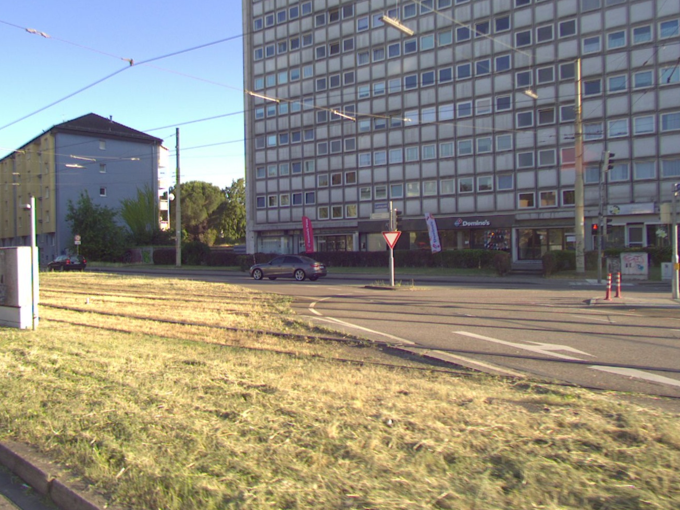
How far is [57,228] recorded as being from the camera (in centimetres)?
5673

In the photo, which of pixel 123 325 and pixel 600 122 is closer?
pixel 123 325

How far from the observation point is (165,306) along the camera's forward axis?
51.3 feet

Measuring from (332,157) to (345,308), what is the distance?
34.3m

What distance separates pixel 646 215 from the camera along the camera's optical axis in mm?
36455

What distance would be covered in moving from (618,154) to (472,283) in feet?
54.4

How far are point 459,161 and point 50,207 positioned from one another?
45334mm

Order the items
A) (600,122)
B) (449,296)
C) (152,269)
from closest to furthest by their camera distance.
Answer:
(449,296)
(600,122)
(152,269)

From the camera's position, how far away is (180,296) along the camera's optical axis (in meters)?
19.4

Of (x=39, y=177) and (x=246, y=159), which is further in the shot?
(x=39, y=177)

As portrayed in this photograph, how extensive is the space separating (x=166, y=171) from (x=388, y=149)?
114 ft

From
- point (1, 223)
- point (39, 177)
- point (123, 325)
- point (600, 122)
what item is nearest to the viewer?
point (123, 325)

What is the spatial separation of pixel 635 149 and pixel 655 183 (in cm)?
249

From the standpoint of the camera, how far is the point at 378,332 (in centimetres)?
1032

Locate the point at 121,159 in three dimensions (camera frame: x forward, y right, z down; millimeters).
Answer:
(62000, -27085, -11497)

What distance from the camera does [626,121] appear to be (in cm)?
3662

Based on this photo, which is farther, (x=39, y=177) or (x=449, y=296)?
(x=39, y=177)

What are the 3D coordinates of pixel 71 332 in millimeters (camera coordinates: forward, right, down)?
(10452, -5625, 1573)

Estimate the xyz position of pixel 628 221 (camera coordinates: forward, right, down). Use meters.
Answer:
(37.13, 19.32, -2.20)

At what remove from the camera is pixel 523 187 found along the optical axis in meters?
39.7

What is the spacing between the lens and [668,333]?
1042cm

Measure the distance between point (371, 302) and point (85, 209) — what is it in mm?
45942

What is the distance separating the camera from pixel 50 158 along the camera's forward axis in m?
57.0
